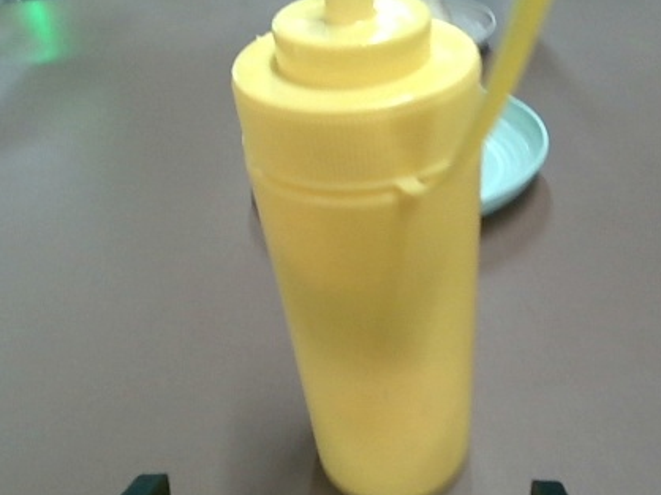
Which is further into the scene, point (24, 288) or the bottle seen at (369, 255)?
point (24, 288)
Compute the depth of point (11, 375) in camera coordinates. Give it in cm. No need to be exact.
about 32cm
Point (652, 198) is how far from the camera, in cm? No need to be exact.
about 37cm
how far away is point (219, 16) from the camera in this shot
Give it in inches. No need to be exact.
about 32in
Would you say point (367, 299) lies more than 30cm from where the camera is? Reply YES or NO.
NO
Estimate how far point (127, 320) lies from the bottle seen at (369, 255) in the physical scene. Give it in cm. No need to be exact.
about 23cm
